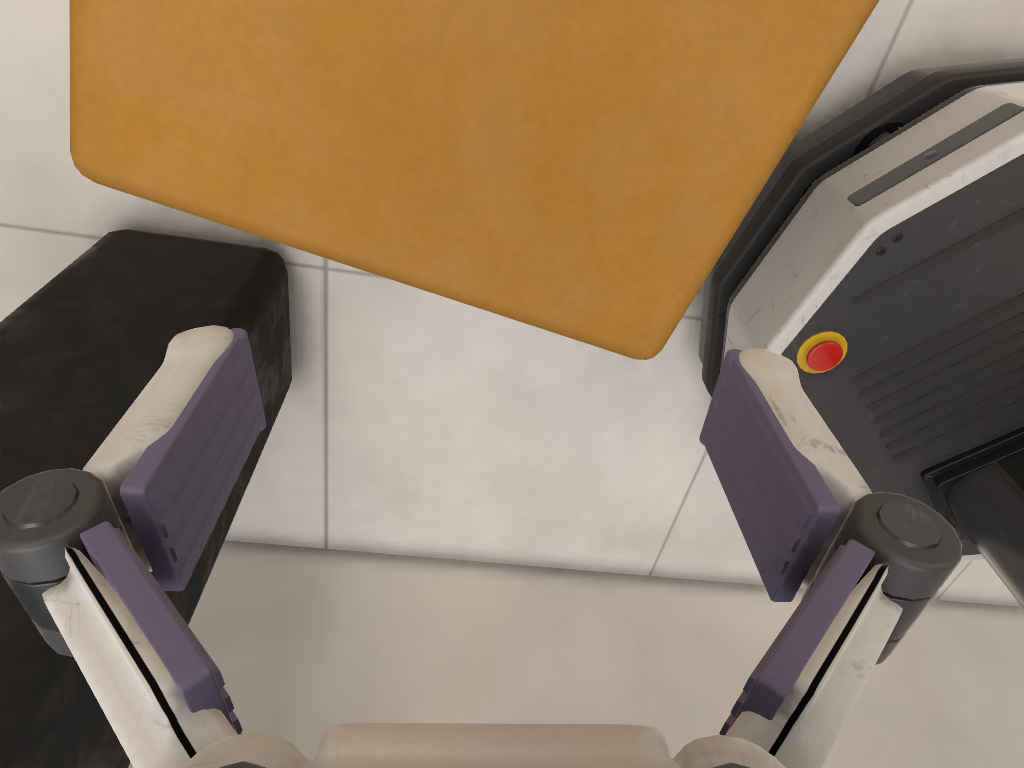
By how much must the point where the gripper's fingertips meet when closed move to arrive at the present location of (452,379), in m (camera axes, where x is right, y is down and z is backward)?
(-0.082, -0.007, -0.801)

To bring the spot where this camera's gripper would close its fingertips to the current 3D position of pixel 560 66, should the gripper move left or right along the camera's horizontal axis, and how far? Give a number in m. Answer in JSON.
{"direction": "right", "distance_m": 0.029}

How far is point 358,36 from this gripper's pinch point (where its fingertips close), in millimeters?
245

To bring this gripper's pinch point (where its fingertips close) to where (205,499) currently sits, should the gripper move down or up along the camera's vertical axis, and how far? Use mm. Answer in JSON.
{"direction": "down", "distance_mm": 19}

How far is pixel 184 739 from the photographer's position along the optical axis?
7.1 cm

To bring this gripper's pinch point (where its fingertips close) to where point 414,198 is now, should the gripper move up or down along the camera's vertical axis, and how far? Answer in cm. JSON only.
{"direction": "up", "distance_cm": 10.1}

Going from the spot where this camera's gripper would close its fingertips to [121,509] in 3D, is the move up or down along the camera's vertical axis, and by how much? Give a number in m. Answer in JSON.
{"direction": "down", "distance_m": 0.019}

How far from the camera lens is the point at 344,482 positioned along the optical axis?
41.41 inches

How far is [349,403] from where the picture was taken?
3.141 ft

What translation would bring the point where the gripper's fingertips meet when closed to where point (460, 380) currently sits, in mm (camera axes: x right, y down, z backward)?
(-70, -5, -802)

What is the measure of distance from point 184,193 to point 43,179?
567 millimetres

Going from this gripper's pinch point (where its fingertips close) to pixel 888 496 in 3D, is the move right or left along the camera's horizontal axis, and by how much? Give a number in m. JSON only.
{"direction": "right", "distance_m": 0.062}

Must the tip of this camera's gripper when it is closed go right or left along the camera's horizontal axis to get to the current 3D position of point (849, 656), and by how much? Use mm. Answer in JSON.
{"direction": "right", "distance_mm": 49}

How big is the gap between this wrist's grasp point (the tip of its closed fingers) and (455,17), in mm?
239

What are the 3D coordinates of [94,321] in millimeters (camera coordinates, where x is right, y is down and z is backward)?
(-395, -59, -609)

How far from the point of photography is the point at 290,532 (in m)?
1.118

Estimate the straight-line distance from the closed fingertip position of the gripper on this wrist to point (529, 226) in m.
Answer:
0.243

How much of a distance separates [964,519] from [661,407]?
0.402 metres

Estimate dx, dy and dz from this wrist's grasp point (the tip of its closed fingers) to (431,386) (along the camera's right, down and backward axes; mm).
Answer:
(-113, 3, -807)

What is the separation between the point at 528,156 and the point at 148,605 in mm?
306
